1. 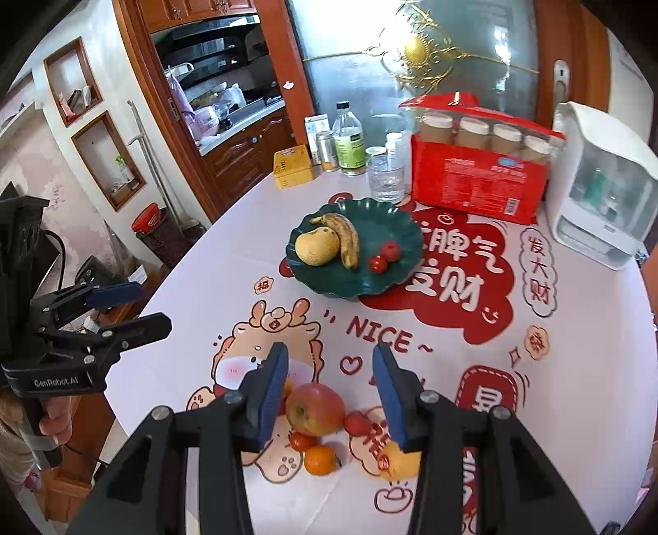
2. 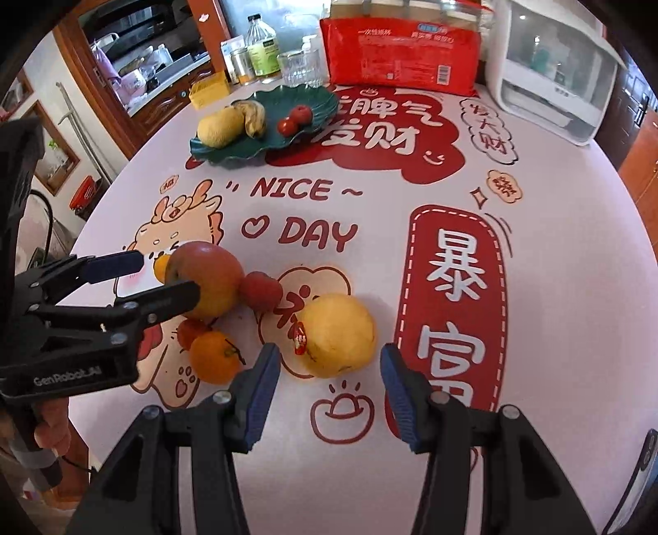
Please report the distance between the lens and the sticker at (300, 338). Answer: Approx. 0.146 m
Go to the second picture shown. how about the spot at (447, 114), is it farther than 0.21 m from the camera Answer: Yes
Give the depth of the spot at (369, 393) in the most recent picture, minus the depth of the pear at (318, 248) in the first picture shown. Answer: -0.233 m
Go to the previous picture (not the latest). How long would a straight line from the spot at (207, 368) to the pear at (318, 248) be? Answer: Approx. 0.272 m
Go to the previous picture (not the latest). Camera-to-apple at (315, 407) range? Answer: Approx. 0.248 m
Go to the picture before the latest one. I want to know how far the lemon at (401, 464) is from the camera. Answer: Approx. 0.200 m
